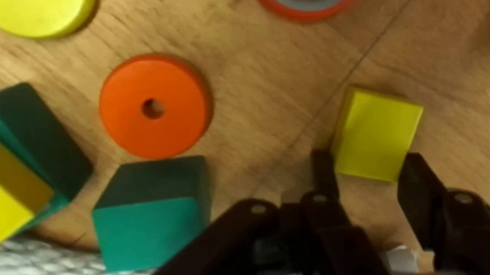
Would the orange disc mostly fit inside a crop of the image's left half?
Yes
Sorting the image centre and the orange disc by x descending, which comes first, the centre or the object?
The centre
